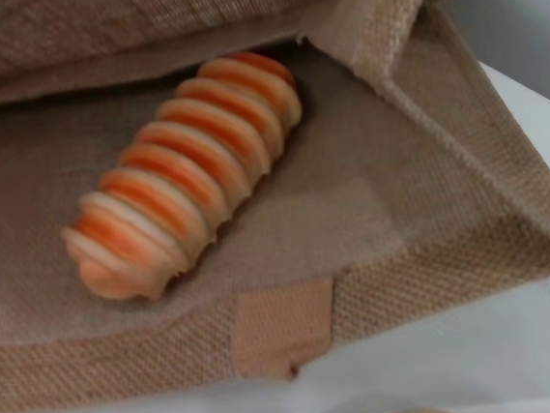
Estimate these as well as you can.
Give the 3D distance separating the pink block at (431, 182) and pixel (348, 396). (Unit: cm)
I can't find the pink block in this picture.

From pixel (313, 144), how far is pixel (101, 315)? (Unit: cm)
About 12.7 cm.

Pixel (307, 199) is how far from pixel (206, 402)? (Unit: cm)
Around 9.6 cm.

